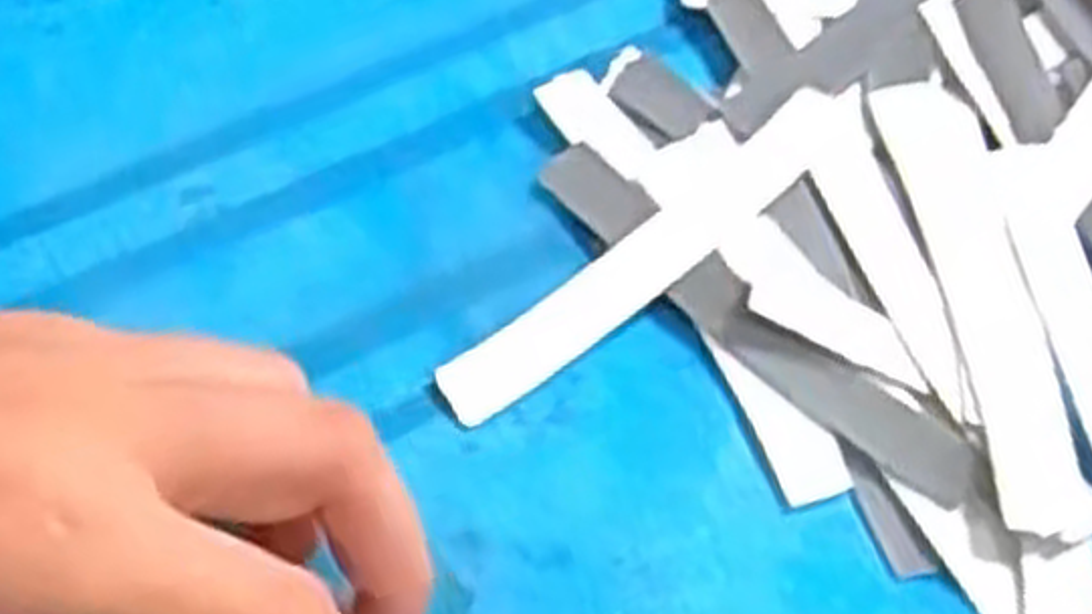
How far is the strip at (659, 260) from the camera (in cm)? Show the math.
Edge pixels: (450, 413), (837, 109)
Real span ≈ 10.0 cm
Span in the image = sqrt((837 - 450)^2 + (413 - 109)^2) = 492 px
Focal length ≈ 1480 px
Distance = focal length * real span / span in the image = 1480 * 10.0 / 492 = 30.1 cm
